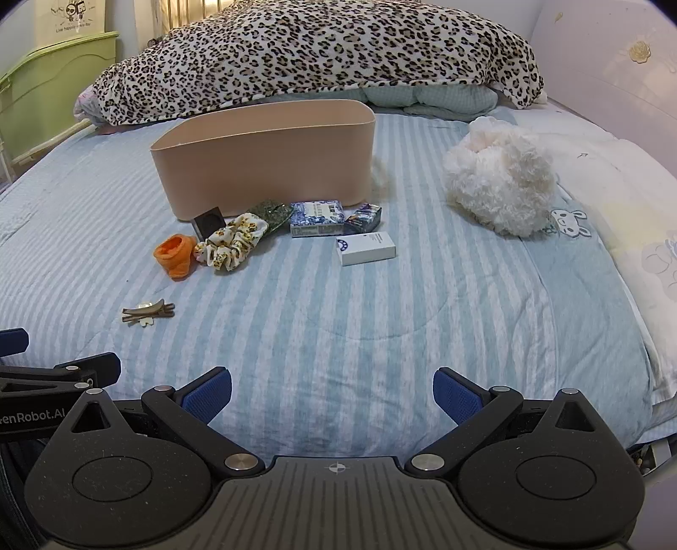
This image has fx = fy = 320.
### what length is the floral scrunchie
7.8 cm.

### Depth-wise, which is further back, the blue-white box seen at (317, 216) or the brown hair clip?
The more distant is the blue-white box.

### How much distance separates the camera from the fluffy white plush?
Maybe 33.8 cm.

